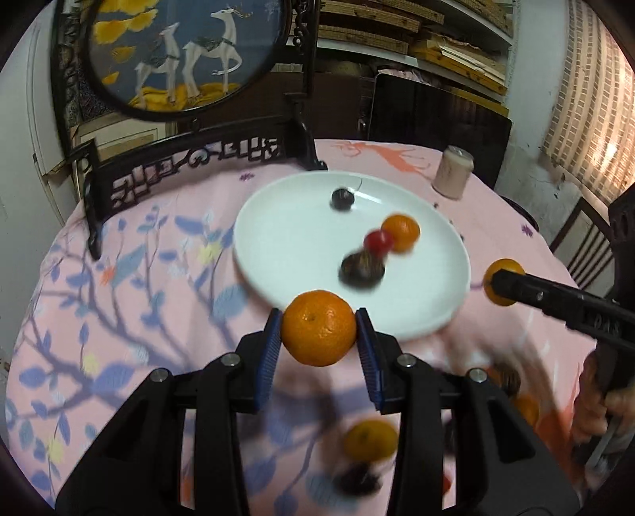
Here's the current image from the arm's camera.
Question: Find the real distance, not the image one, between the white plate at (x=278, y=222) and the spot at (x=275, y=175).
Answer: Approx. 14.2 cm

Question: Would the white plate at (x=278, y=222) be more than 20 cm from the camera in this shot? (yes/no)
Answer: Yes

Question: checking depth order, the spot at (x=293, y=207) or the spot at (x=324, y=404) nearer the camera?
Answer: The spot at (x=324, y=404)

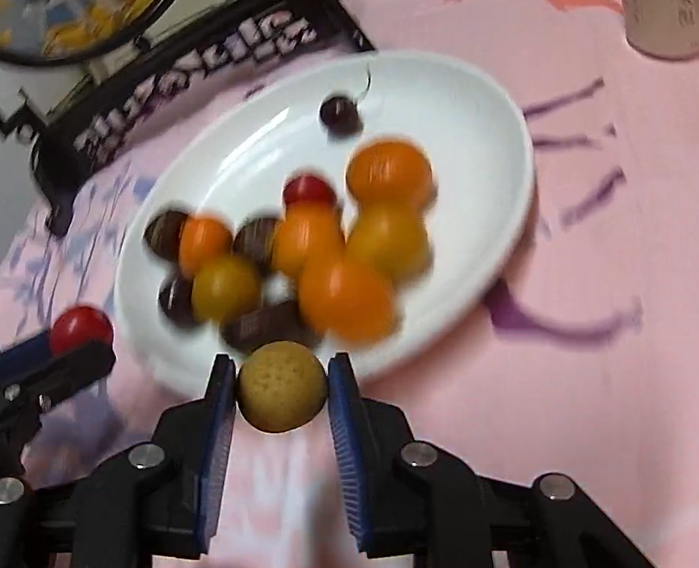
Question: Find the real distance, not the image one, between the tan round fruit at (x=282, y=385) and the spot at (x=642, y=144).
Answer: Approx. 22.4 cm

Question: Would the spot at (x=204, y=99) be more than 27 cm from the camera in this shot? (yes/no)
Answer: Yes

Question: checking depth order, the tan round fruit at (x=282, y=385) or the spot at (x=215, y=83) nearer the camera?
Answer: The tan round fruit at (x=282, y=385)

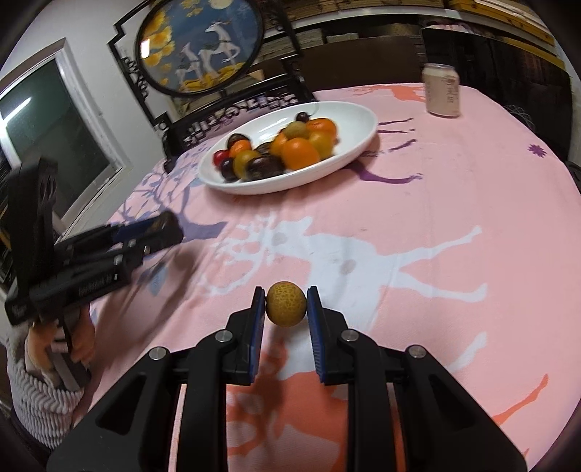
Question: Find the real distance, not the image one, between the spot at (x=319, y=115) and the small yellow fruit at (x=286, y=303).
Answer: Approx. 32.8 cm

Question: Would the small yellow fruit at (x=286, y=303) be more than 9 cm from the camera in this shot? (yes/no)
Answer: Yes

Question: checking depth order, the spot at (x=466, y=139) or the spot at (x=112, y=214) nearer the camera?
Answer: The spot at (x=466, y=139)

